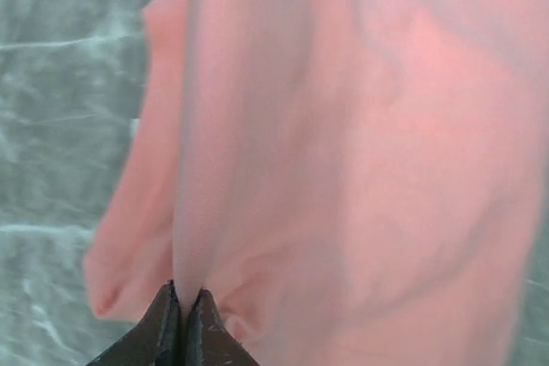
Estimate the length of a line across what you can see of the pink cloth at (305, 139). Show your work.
Actual span ≈ 23.4 cm
Opposite edges: (144, 102), (544, 196)
Span in the image = √((544 - 144)² + (196 - 102)²) = 411 px
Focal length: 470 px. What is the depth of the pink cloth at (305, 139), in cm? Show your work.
Depth = focal length × actual span / span in the image = 470 × 23.4 / 411 = 26.8 cm
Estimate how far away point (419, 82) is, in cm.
26.0
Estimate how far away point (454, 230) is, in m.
0.257
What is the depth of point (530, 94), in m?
0.262
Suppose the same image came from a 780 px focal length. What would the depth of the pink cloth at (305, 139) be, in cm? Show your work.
Depth = focal length × actual span / span in the image = 780 × 23.4 / 411 = 44.4 cm
